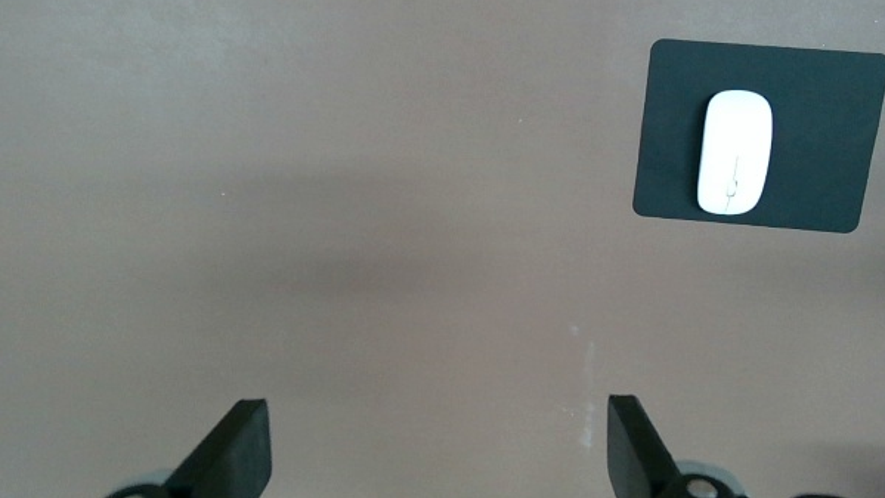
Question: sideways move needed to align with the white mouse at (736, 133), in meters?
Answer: 0.235 to the right

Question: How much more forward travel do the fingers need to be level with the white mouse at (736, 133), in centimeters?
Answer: 34.1

